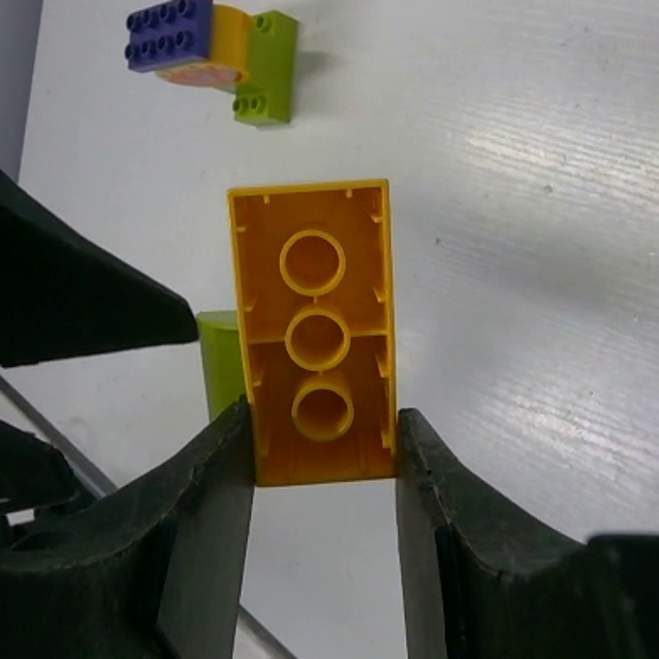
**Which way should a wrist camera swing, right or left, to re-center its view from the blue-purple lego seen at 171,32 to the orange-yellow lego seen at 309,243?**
Right.

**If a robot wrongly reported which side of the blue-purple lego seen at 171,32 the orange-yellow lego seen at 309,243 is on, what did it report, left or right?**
Left.

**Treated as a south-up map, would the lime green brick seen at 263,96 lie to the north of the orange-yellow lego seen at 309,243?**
No.

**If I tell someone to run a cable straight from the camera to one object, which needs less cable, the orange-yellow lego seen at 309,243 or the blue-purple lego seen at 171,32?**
The orange-yellow lego.

